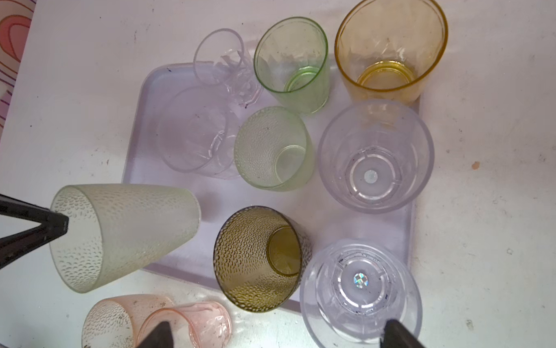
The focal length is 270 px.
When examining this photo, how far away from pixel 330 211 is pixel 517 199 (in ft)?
0.56

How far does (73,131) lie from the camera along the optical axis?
0.47m

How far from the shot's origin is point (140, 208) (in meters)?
0.23

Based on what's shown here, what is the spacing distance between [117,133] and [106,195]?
258 millimetres

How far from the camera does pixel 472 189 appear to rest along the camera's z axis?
0.864 feet

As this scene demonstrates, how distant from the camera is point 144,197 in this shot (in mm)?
243

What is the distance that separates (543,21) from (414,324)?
297mm

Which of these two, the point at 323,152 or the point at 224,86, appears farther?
the point at 224,86

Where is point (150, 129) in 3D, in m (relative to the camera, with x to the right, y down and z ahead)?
(-0.190, -0.061, 0.406)

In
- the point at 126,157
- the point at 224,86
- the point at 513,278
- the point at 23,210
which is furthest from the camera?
the point at 126,157

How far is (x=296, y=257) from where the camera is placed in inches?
11.66

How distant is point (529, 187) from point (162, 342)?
1.026 feet

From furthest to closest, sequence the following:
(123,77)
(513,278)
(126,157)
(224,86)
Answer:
1. (123,77)
2. (126,157)
3. (224,86)
4. (513,278)

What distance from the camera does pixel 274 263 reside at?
303mm

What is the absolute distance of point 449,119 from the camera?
0.923ft

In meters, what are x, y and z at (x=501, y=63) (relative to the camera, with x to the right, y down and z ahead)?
(0.220, -0.102, 0.276)

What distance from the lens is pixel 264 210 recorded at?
226 millimetres

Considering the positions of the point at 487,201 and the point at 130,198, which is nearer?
the point at 130,198

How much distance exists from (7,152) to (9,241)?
0.46 meters

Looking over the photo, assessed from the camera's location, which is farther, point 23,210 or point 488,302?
point 488,302

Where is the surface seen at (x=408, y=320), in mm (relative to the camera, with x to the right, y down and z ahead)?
(95, 100, 199)

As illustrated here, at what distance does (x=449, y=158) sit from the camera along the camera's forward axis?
10.83 inches

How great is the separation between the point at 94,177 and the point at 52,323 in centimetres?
21.4
